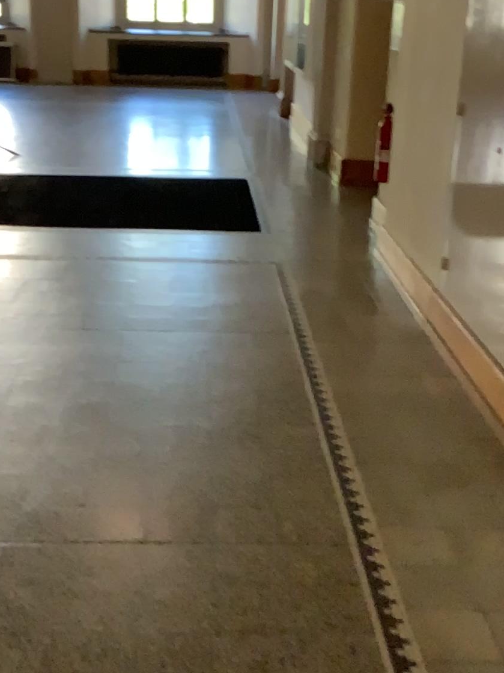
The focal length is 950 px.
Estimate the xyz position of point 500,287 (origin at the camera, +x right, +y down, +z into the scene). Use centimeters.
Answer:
(92, -18, 354)

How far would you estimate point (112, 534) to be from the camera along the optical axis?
2.84 metres

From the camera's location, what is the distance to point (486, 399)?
3.66 meters

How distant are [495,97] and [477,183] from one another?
1.16 ft

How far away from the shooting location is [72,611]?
249 cm

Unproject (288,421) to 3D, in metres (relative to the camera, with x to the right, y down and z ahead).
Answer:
(0.14, 0.32, 3.63)

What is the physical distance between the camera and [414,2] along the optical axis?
4.59 m

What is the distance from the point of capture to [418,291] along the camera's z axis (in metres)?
4.73

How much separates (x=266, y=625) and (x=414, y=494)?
2.77ft

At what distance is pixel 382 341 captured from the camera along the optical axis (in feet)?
14.7

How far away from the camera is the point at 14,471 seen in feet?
10.4

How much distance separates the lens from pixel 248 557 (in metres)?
2.76

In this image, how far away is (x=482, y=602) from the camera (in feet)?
8.53

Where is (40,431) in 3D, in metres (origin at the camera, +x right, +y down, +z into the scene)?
(-0.76, 0.34, 3.45)

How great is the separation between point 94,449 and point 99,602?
34.7 inches
